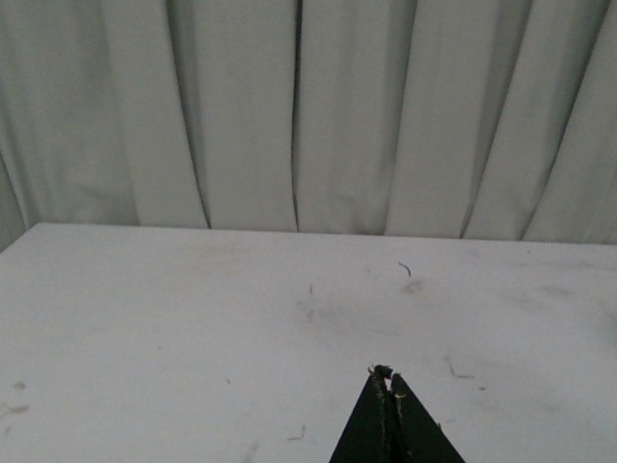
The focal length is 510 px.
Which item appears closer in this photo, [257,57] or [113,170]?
[257,57]

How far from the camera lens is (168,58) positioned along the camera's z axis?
1.902 feet

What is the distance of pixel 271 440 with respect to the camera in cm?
39.3

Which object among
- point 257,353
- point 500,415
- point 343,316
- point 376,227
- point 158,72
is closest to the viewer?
point 500,415

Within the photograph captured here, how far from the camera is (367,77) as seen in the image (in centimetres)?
57.7

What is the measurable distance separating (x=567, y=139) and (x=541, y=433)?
1.171 feet

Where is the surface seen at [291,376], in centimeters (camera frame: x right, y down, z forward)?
(-1.6, 13.4, 46.0)

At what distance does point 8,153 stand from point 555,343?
692 millimetres

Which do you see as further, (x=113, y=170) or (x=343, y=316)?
(x=113, y=170)

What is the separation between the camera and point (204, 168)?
66.2cm

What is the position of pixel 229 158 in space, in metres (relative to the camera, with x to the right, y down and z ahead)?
(-0.098, -0.090, 0.646)

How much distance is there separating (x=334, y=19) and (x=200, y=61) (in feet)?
0.511

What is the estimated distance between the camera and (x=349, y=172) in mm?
649

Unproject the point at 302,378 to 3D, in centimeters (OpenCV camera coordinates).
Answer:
(-0.5, 13.5, 45.6)

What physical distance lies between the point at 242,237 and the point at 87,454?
1.191 ft

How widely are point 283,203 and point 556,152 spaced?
35.1 cm

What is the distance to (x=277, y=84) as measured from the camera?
58.7cm

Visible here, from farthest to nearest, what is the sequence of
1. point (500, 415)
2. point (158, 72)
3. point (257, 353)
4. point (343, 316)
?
point (158, 72)
point (343, 316)
point (257, 353)
point (500, 415)

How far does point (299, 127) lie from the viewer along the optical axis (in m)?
0.618

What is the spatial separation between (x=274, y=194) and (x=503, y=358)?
35.0cm

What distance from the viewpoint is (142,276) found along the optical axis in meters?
0.609

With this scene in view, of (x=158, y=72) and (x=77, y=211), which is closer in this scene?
(x=158, y=72)

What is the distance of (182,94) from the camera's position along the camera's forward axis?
61.4 centimetres
